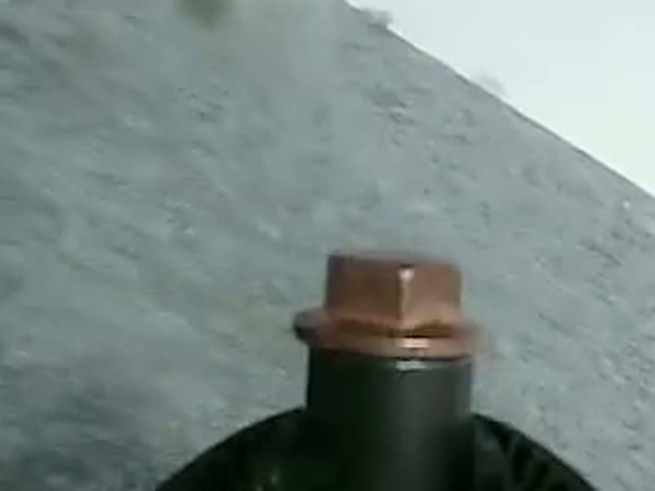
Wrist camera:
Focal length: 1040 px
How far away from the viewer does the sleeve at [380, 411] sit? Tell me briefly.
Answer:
The sleeve at [380, 411] lies at roughly 4.3 inches from the camera.
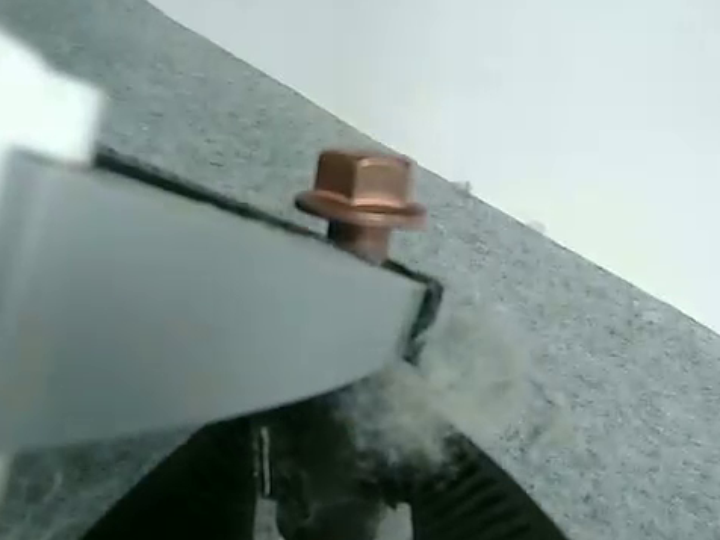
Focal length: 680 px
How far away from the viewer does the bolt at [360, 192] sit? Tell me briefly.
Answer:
The bolt at [360, 192] lies at roughly 3.8 inches from the camera.
